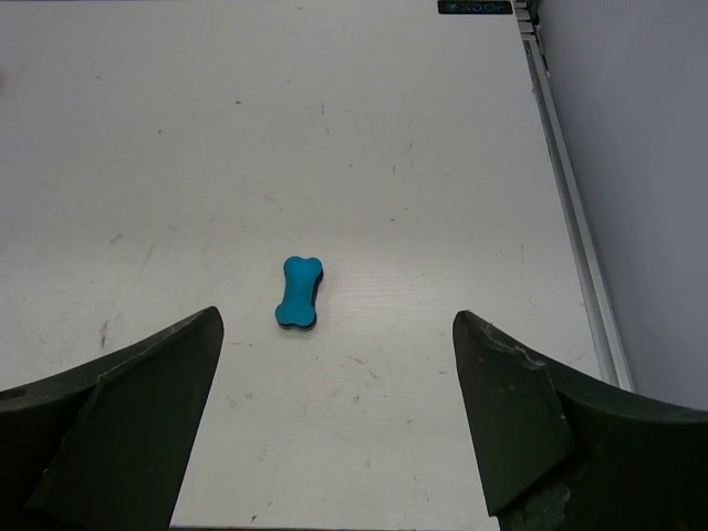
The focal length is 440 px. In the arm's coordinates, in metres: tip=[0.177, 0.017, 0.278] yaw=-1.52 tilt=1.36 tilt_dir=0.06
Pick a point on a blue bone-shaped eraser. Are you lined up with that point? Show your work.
Blue bone-shaped eraser: pixel (295, 312)
Going straight down, the gripper lands at: (357, 427)
Error right in the picture ≈ -0.059 m
Error up in the picture ≈ 0.101 m
Picture right, in the arm's axes = (cos(yaw), sin(yaw)) = (cos(-1.52), sin(-1.52)) = (0.051, -0.999)
Picture up, in the arm's axes = (-sin(yaw), cos(yaw)) = (0.999, 0.051)
Move = error right × picture right + error up × picture up = -0.059 × (0.051, -0.999) + 0.101 × (0.999, 0.051) = (0.098, 0.064) m
New position = tip + move = (0.177, 0.017) + (0.098, 0.064) = (0.275, 0.081) m
Distance to move = √(0.098² + 0.064²) = 0.117 m
Lined up (within 0.02 m)? 0.117 ≥ 0.02, so no
